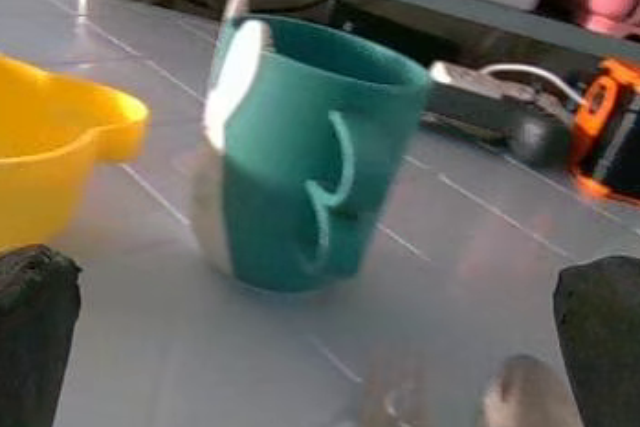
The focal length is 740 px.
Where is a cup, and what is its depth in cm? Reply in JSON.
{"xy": [310, 110], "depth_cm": 24.7}
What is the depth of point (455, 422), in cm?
25.2
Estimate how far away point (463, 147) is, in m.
0.560
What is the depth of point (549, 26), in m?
0.711
